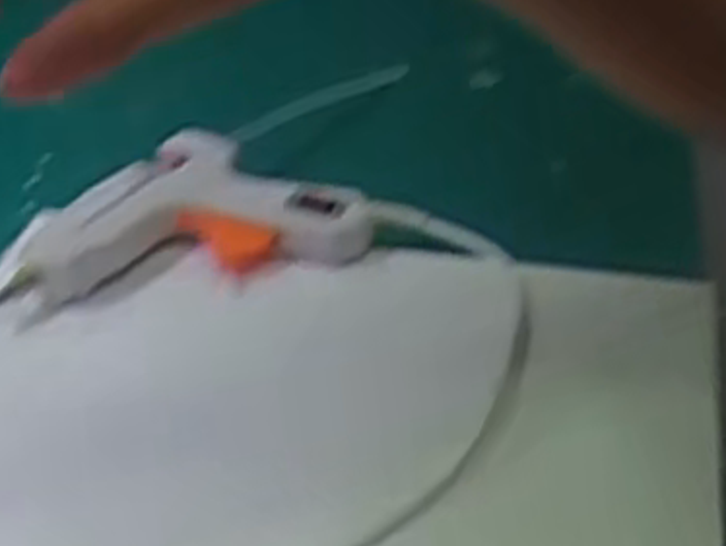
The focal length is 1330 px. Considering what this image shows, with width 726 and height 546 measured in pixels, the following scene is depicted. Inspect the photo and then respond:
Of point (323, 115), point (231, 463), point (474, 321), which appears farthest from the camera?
point (323, 115)

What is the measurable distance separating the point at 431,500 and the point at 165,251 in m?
0.184

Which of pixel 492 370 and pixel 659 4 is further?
pixel 492 370

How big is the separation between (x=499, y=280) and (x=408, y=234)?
0.046m

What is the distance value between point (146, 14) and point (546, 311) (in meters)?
0.274

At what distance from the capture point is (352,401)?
487 millimetres

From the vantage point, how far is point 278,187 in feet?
1.853

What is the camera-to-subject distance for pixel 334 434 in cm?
47.1

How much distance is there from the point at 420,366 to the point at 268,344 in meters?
0.061

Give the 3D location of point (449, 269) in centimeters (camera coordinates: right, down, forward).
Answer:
(3.6, -0.2, 56.1)

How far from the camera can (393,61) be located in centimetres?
71.9

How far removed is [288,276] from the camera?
55.6 cm

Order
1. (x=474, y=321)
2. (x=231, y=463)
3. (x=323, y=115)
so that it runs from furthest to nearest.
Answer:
(x=323, y=115) → (x=474, y=321) → (x=231, y=463)

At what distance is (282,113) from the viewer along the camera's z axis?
2.144ft

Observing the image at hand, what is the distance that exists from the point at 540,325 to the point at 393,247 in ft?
0.253

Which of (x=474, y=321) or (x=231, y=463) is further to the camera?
(x=474, y=321)

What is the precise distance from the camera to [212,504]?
439 mm

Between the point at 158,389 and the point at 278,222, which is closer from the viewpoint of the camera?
the point at 158,389

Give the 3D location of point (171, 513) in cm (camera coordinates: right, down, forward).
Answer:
(-6.3, 7.9, 43.3)

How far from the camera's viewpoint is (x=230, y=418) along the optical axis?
1.570ft

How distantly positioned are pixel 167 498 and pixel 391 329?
0.130 metres

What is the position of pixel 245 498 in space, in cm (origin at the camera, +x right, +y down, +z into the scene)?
(-3.9, 7.5, 44.2)

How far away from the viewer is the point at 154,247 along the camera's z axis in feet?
1.843
